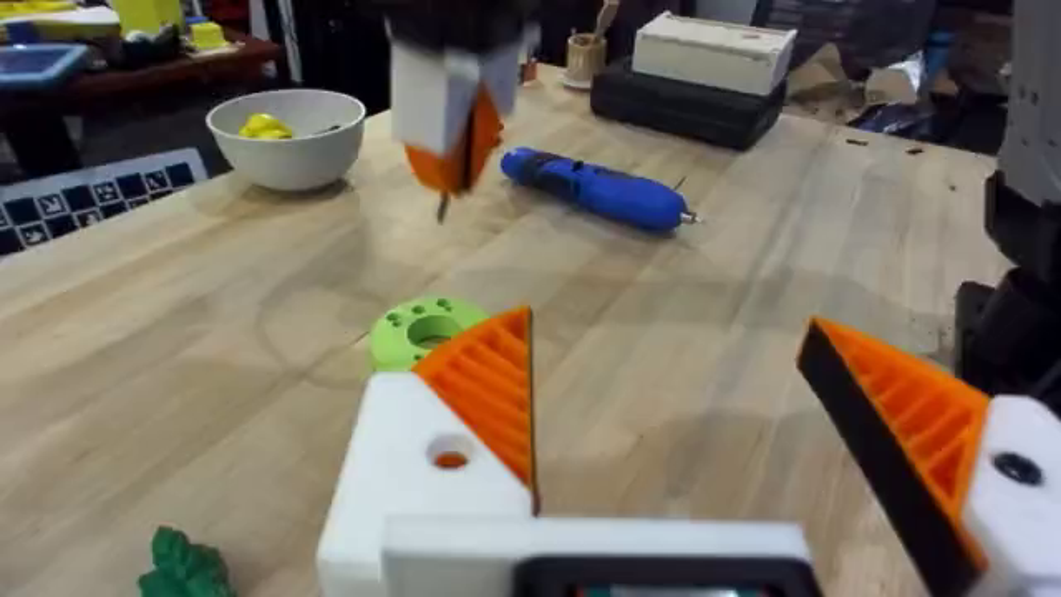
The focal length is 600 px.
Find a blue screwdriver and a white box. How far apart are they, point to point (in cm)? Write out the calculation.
Blue screwdriver: pixel (632, 199), depth ≈ 57.0 cm
White box: pixel (720, 55), depth ≈ 77.1 cm
Gap across the image ≈ 26.4 cm
Depth gap = 77.1 − 57.0 = 20.1 cm
Total distance = √(gap across the image² + depth gap²) = √(26.4² + 20.1²) = 33.2 cm
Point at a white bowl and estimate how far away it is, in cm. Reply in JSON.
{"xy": [289, 165], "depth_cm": 57.1}
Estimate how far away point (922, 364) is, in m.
0.171
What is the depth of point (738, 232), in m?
0.595
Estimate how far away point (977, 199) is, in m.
0.678
